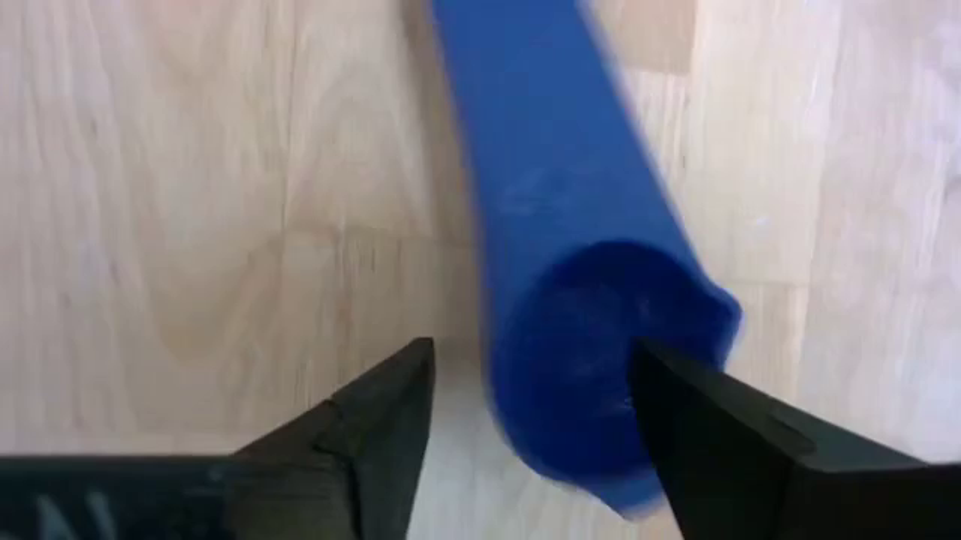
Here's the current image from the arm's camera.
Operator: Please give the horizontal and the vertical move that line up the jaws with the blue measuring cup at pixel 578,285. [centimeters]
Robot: Right by 1.0 cm, up by 1.7 cm.
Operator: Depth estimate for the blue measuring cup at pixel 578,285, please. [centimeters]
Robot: 10.4 cm.
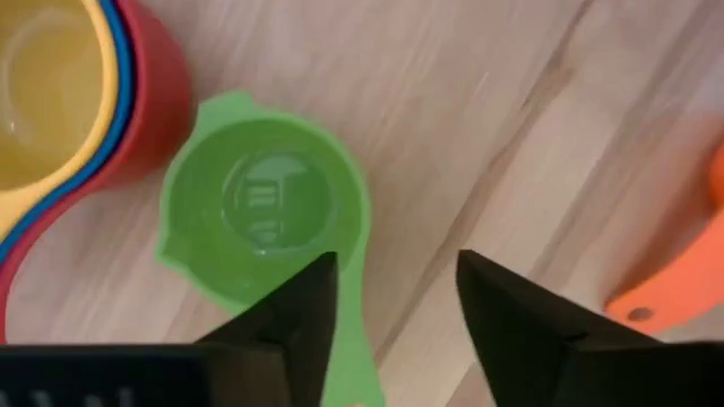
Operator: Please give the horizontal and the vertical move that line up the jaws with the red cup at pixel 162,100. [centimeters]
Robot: Left by 7.7 cm, up by 4.8 cm.
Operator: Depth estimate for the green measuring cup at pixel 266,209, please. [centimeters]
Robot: 16.0 cm.
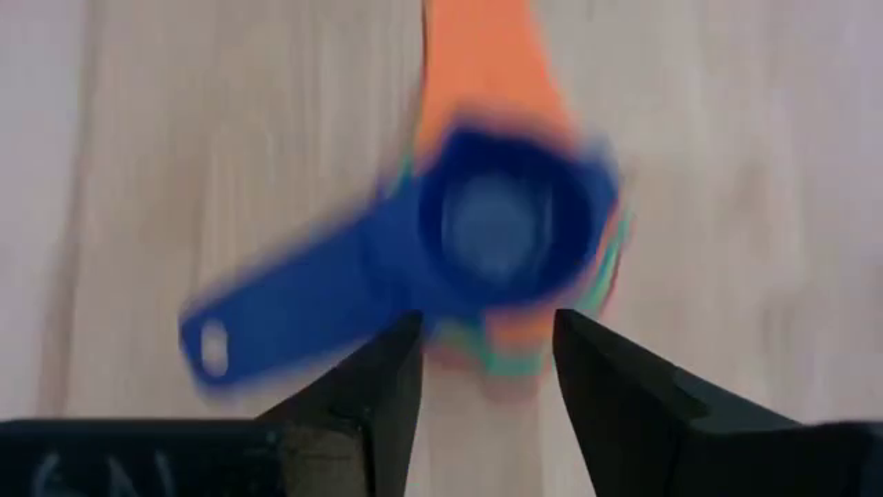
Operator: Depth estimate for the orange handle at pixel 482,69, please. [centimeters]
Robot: 20.1 cm.
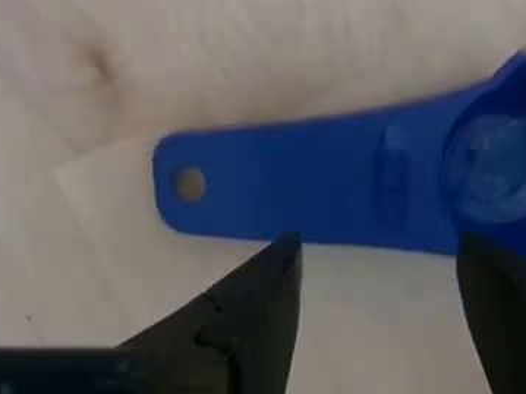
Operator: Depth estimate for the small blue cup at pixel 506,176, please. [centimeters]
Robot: 13.4 cm.
